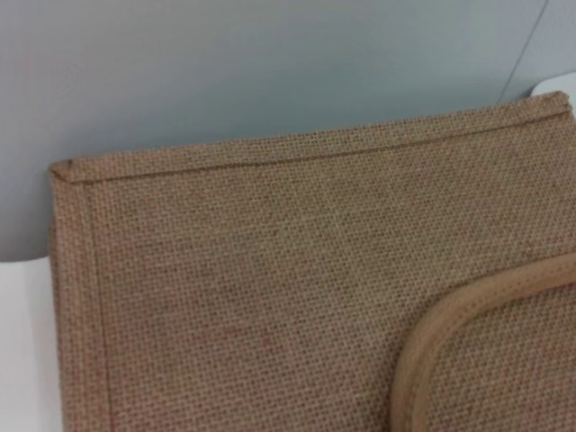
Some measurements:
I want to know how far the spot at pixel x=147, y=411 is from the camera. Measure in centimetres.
The depth is 17.9 centimetres.

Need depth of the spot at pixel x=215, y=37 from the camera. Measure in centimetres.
I'd say 23.8 centimetres.

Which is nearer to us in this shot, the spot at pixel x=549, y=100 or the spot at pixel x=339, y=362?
Going with the spot at pixel x=339, y=362.

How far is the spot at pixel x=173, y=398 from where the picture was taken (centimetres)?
It's 18.2 centimetres away.

